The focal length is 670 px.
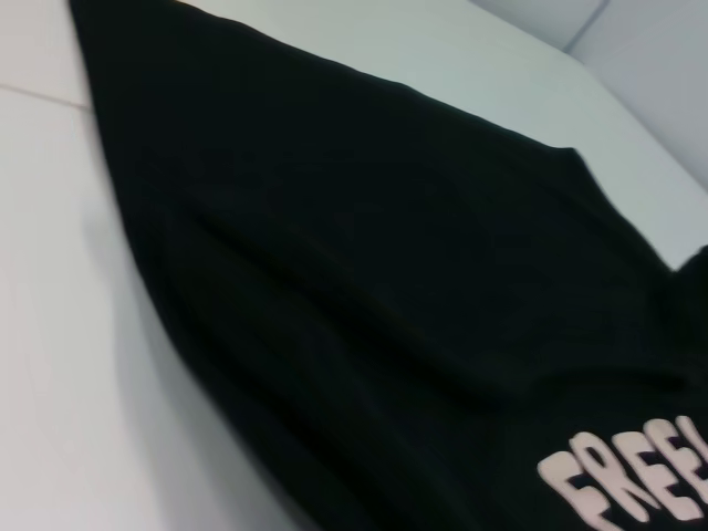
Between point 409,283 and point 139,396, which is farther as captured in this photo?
point 409,283

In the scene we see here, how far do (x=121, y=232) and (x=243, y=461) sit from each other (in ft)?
0.372

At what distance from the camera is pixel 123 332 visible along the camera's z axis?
251mm

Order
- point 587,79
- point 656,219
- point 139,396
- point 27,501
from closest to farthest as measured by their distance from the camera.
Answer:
1. point 27,501
2. point 139,396
3. point 656,219
4. point 587,79

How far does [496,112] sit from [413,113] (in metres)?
0.194

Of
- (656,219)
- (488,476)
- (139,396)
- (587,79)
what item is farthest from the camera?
(587,79)

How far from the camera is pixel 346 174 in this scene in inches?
17.00

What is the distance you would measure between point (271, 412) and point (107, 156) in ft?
0.500

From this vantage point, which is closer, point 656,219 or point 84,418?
point 84,418

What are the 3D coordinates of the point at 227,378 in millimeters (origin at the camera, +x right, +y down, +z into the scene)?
(-45, 41, 256)

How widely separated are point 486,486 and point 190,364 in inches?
5.15

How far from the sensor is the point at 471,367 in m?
0.328

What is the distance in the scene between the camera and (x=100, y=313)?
25.1 centimetres

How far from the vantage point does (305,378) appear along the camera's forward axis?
0.256m

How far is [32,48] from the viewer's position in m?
0.350

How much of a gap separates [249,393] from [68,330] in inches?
2.68

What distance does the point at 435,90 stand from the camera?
65.1 cm

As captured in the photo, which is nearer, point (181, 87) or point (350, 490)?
point (350, 490)

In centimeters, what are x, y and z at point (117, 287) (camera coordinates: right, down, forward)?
(-8.9, 0.7, 26.5)

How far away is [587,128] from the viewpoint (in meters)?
0.870

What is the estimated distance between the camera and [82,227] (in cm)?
27.8

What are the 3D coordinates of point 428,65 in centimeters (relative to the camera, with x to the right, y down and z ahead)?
(8.5, -21.0, 69.7)

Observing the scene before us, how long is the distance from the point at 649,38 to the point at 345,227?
0.962 m
